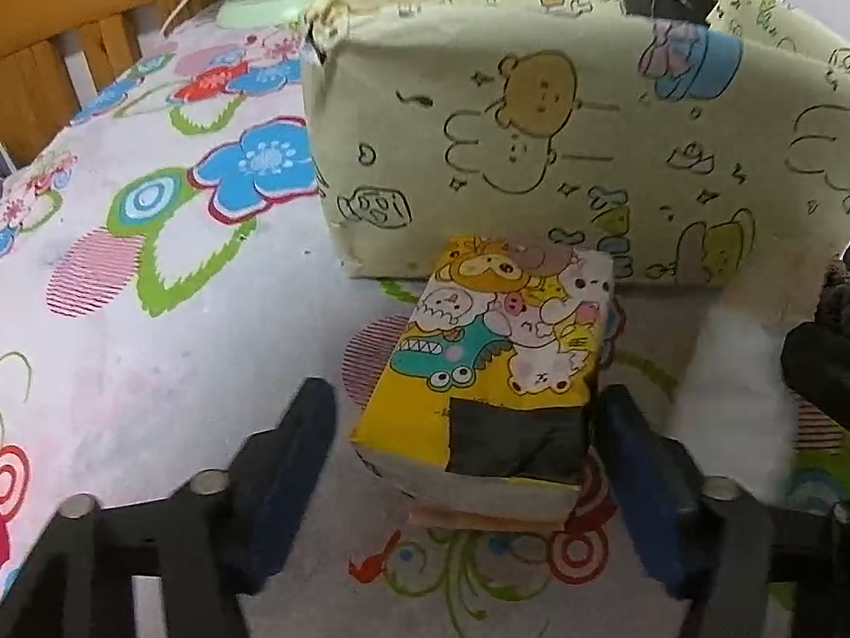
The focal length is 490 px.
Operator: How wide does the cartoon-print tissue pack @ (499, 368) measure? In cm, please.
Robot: 4.8
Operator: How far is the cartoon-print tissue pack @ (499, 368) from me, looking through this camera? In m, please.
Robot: 0.111
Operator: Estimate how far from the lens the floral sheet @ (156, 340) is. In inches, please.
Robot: 6.1
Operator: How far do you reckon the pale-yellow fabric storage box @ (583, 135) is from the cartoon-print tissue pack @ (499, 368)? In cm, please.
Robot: 6.3
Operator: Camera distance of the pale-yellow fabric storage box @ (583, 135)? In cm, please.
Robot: 12.3
